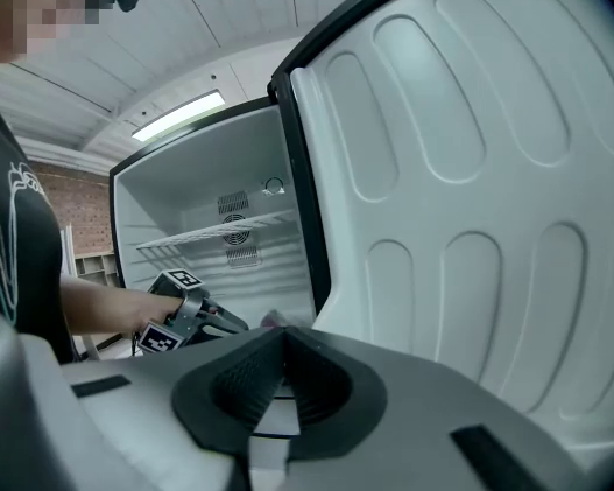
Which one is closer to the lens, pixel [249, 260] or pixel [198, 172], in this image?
pixel [198, 172]

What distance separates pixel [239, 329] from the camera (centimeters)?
29.4 cm

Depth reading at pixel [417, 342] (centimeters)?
11.6 cm

